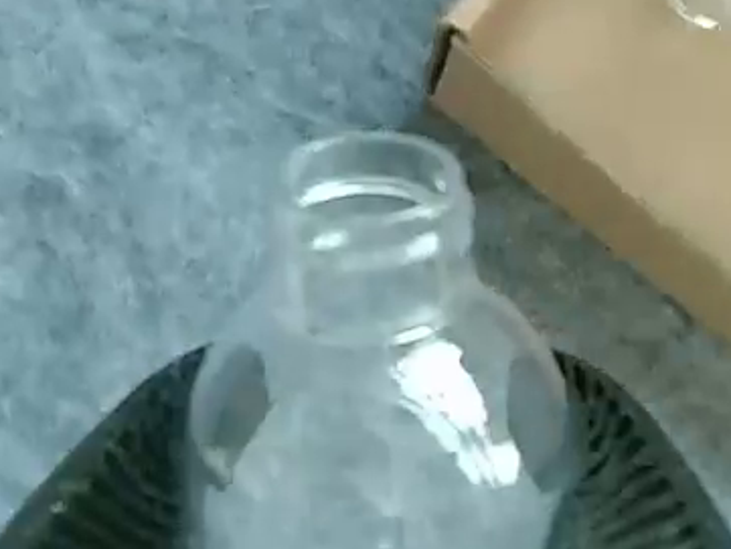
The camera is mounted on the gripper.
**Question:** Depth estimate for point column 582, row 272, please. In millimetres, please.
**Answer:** approx. 207 millimetres

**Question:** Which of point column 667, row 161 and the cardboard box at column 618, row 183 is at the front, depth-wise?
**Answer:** the cardboard box at column 618, row 183

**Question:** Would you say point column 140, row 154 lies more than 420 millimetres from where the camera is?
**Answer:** no

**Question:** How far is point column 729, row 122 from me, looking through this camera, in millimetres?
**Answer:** approx. 212 millimetres

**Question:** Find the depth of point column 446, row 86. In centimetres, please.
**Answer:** approx. 19.3 centimetres

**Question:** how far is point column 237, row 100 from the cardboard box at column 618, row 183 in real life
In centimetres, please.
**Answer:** approx. 9.0 centimetres

